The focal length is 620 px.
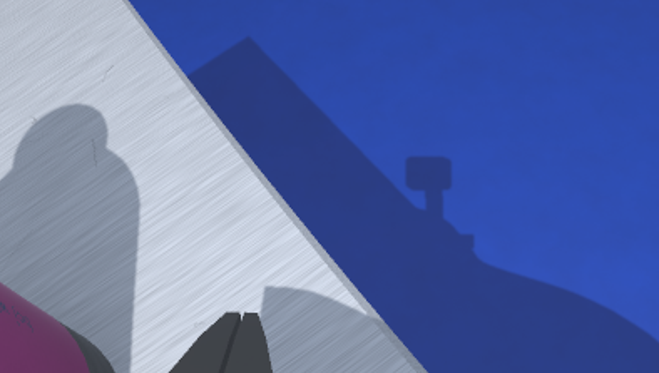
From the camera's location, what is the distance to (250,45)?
41.43 inches

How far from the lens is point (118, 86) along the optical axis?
179 millimetres

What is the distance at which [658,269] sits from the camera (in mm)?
725

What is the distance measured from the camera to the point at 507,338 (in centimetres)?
72.6

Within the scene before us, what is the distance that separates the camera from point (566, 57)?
3.014 ft

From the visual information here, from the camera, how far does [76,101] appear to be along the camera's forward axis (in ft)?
0.589

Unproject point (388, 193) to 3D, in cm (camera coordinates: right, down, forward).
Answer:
(8.3, 1.0, 85.9)

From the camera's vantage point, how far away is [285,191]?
2.920 feet

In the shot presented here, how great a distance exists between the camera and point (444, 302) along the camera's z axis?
766 mm

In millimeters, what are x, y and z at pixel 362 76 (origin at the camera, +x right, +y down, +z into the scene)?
(53, -176, 973)

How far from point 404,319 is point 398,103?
342mm

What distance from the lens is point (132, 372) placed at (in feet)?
0.435

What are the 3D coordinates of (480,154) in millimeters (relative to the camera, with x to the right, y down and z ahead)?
(216, -43, 862)
